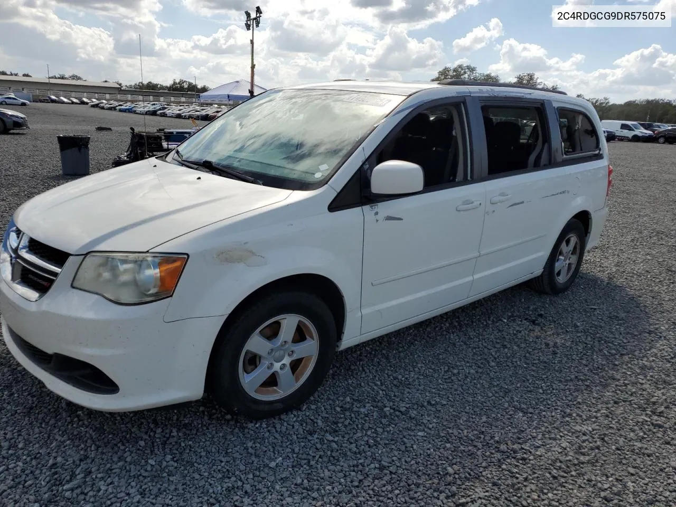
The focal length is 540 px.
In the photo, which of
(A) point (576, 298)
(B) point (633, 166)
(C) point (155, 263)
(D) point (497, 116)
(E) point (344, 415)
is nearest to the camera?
(C) point (155, 263)

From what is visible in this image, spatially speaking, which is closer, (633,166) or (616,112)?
(633,166)

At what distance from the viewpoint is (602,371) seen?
3.72 m

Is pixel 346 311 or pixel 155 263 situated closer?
pixel 155 263

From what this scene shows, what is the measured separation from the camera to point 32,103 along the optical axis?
69.1 metres

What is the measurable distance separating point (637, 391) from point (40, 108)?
59.4 m

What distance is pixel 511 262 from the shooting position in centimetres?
425

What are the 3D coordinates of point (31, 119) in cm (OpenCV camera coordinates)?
(-1824, -797, 3189)

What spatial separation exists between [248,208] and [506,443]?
184cm

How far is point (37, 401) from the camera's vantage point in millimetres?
2957

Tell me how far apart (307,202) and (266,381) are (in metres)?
1.00

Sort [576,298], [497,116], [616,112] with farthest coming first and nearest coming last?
[616,112] → [576,298] → [497,116]

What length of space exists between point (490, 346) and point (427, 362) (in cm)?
59

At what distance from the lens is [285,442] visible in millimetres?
2771

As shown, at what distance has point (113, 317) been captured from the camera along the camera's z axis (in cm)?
234

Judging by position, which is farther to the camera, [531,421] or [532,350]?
[532,350]

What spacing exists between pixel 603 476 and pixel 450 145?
84.6 inches

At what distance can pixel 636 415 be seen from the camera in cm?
321

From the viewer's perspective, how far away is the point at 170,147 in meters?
12.2

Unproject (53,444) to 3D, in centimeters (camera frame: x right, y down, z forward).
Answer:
(-140, 94, 263)

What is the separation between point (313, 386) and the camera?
3.06 metres

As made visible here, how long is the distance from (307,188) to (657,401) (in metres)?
2.59

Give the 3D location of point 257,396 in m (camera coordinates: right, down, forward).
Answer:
(-0.43, 0.76, 2.85)
